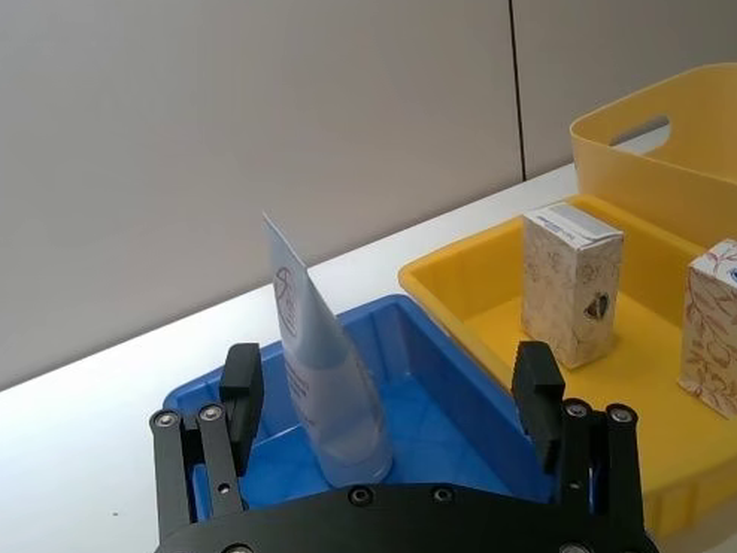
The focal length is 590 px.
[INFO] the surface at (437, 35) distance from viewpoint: 53.5 centimeters
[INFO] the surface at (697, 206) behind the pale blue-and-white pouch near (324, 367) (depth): 9.1 centimeters
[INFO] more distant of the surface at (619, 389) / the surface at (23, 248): the surface at (23, 248)
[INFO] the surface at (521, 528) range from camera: 11.4 centimeters
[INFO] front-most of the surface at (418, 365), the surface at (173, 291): the surface at (418, 365)
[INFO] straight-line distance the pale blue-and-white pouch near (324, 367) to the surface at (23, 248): 30.8 centimeters
